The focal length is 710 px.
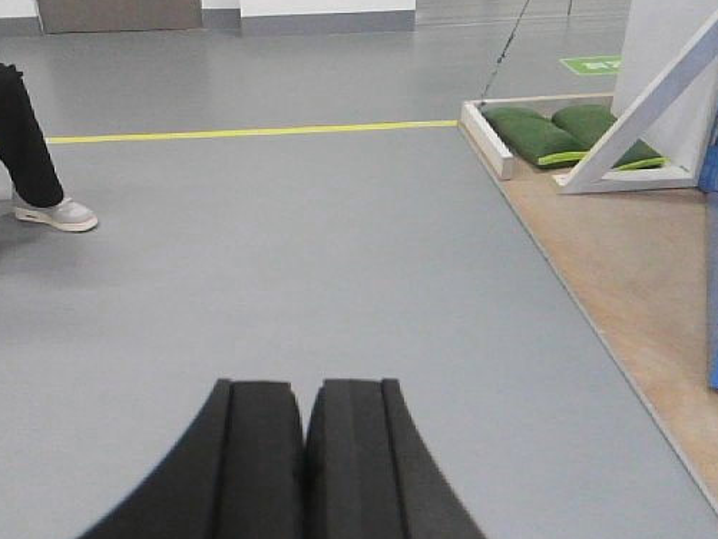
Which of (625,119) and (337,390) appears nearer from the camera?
(337,390)

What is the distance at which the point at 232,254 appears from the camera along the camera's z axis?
1933mm

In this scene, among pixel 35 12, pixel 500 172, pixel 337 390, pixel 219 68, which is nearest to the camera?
pixel 337 390

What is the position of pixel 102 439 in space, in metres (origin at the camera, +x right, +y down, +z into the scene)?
(-0.492, 0.326, 1.340)

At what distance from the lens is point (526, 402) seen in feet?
4.752

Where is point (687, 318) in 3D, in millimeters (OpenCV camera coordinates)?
(737, 110, 1664)

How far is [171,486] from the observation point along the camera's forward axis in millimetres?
102

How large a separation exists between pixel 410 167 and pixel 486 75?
110.6 cm

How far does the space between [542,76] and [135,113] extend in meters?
1.828

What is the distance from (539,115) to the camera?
2572 mm

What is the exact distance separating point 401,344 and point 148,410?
56.6 centimetres

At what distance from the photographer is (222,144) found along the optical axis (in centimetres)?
262.1

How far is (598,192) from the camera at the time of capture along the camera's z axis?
220.8 cm

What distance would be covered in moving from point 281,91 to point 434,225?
137.9 centimetres

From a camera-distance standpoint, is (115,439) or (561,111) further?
(561,111)

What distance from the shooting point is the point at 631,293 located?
1.757m

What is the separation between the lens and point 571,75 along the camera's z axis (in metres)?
3.293

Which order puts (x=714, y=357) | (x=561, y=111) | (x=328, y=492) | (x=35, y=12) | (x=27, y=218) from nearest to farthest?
1. (x=328, y=492)
2. (x=714, y=357)
3. (x=27, y=218)
4. (x=561, y=111)
5. (x=35, y=12)

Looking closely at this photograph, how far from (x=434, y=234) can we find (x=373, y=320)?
45.6 cm

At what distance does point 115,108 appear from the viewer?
2.976 m

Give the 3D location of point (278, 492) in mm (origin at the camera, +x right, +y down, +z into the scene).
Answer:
(-12, 33, 105)

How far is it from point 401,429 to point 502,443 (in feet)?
4.216

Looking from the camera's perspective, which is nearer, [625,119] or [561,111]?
[625,119]
